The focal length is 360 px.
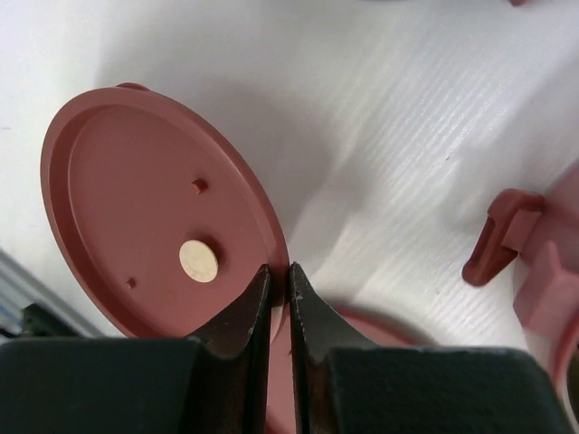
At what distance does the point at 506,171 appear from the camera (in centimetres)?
14.0

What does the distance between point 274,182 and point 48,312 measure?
0.28 meters

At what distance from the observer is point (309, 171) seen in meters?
0.17

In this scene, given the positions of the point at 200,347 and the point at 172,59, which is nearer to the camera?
the point at 200,347

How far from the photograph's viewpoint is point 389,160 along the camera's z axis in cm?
15.6

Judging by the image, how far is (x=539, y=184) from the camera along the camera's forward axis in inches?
5.41

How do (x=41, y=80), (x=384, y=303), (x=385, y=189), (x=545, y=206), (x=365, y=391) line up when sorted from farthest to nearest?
(x=41, y=80) → (x=384, y=303) → (x=385, y=189) → (x=545, y=206) → (x=365, y=391)

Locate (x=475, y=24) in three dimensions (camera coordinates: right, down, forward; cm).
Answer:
(6.7, -7.1, 12.7)

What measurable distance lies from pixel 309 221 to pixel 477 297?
0.09 metres

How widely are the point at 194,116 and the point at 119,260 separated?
10.8 cm

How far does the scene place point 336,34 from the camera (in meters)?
0.14

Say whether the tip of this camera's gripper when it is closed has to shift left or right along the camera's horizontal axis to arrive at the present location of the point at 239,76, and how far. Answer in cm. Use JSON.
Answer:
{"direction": "left", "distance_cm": 2.0}

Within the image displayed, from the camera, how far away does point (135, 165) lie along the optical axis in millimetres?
159

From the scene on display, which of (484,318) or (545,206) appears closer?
(545,206)

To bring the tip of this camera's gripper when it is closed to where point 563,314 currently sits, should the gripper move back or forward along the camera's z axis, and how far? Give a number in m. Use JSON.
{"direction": "back", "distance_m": 0.053}

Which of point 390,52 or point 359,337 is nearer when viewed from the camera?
point 359,337

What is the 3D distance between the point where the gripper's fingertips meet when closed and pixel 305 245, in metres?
0.04

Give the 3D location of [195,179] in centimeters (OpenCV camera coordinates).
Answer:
(-3.8, -1.7, 14.5)

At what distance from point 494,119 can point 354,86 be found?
57mm

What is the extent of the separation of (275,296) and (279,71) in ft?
0.33

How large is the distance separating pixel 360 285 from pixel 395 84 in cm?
9.9

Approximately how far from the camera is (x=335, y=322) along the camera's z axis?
0.09 metres

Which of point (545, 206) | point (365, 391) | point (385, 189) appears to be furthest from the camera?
point (385, 189)

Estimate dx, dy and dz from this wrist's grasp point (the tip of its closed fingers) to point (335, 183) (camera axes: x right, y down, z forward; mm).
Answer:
(26, -37, 21)

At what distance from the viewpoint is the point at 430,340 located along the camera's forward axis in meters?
0.18

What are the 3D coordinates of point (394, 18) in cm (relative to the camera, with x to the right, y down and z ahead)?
(4.1, -7.8, 13.5)

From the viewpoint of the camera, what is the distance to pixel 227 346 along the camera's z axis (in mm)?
70
